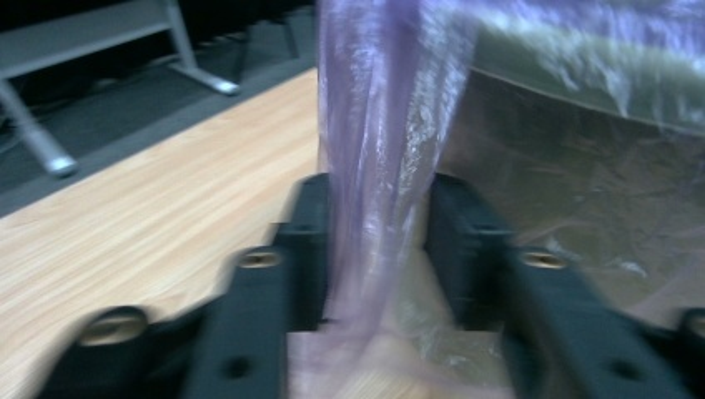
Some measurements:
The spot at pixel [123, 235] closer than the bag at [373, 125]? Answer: No
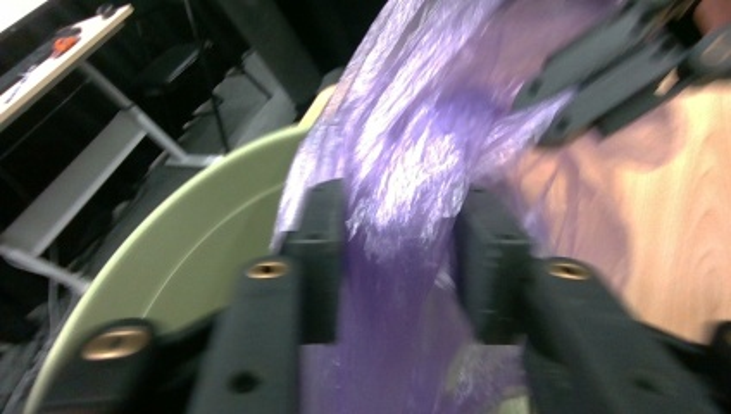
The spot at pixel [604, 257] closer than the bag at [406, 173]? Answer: No
